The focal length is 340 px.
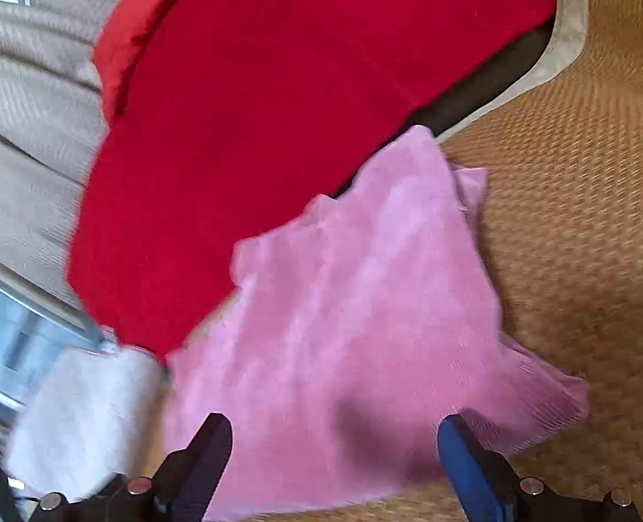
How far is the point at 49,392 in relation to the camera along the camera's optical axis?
788mm

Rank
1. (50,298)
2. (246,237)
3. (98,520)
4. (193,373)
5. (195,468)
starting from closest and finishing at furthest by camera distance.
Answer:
1. (98,520)
2. (195,468)
3. (193,373)
4. (246,237)
5. (50,298)

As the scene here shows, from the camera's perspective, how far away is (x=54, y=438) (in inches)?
26.46

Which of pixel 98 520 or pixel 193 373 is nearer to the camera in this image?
pixel 98 520

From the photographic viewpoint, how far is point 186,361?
15.59 inches

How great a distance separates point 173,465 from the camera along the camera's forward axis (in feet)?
0.245

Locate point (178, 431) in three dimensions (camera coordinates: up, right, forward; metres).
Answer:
(-0.181, -0.162, 0.313)

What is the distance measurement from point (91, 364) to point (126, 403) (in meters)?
0.408

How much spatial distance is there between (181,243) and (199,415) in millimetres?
402

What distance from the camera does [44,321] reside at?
1.130m

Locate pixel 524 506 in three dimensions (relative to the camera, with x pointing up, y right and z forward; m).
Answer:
(-0.057, 0.050, 0.054)

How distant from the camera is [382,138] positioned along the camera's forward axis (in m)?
0.437

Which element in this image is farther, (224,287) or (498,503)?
(224,287)

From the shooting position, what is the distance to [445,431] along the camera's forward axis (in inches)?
3.80

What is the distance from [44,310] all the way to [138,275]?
3.059 ft

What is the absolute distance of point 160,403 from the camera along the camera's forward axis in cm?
65.4

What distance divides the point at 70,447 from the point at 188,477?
40.20 inches
